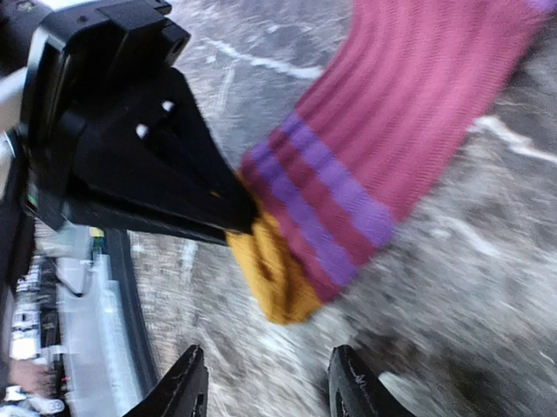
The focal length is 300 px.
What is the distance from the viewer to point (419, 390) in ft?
0.241

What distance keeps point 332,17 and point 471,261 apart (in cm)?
13.0

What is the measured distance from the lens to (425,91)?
0.086 metres

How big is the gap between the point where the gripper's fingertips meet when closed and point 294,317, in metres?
0.019

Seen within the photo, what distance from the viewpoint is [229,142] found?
0.171 metres

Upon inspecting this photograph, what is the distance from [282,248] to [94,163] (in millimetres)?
74

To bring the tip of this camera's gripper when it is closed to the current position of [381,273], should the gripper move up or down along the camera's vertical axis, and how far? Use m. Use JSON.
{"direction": "up", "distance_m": 0.031}

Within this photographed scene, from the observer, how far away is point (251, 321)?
0.430 ft

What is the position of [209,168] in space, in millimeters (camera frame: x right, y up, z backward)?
(-27, 17, -127)

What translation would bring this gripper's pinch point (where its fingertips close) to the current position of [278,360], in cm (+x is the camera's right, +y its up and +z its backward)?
(0.3, -1.2, -2.2)

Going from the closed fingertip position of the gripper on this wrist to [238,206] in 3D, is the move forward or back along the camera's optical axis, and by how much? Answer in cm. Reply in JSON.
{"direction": "forward", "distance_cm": 3.0}

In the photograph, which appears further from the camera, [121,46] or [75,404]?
[75,404]

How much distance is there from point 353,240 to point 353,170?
0.080 feet

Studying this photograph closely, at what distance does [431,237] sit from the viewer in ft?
0.273

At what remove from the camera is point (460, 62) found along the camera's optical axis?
0.075 meters

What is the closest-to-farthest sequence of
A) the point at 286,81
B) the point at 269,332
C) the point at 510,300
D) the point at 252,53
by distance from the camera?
1. the point at 510,300
2. the point at 269,332
3. the point at 286,81
4. the point at 252,53

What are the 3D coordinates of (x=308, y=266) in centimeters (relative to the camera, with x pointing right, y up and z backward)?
(1.4, -2.1, -10.6)

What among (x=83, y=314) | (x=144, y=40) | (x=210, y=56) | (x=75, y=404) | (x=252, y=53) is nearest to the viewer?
(x=144, y=40)

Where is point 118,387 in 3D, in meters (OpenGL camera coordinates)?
(-0.152, -0.179, -0.235)

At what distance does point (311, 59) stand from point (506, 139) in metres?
0.099

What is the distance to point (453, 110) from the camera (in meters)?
0.078

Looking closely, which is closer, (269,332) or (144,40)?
(144,40)

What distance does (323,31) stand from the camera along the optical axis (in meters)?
0.133

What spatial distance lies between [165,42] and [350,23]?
86 millimetres

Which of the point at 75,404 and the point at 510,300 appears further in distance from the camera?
the point at 75,404

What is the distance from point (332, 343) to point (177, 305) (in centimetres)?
11.6

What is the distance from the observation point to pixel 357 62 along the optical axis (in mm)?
111
